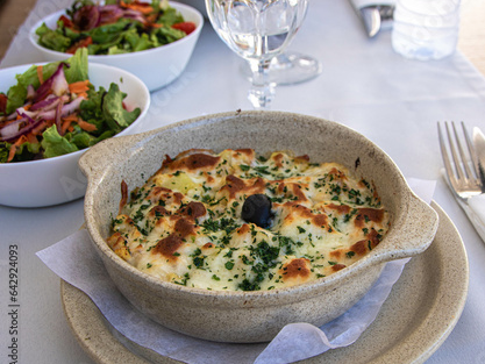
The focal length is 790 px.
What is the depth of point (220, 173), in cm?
48.8
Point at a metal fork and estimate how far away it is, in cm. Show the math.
Location: (461, 163)
Edge pixels: (447, 122), (471, 197)
Span in pixels = √((471 - 447)² + (197 - 122)²) = 79 px
Real span ≈ 5.2 cm
Distance = focal length · real span / span in pixels = 790 · 5.2 / 79 = 52.0 cm
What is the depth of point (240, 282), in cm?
41.5
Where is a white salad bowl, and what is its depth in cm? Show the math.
Location: (141, 61)
Edge pixels: (31, 42), (192, 51)
Span in pixels = √((192 - 31)² + (51 - 42)²) = 161 px
Real span ≈ 12.9 cm
Distance = focal length · real span / span in pixels = 790 · 12.9 / 161 = 63.3 cm
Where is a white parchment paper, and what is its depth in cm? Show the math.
Location: (208, 350)
Edge pixels: (44, 263), (369, 322)
Span in pixels = √((369 - 44)² + (322 - 263)²) = 330 px
Real span ≈ 17.3 cm
Distance = focal length · real span / span in pixels = 790 · 17.3 / 330 = 41.4 cm
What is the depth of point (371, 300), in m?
0.433
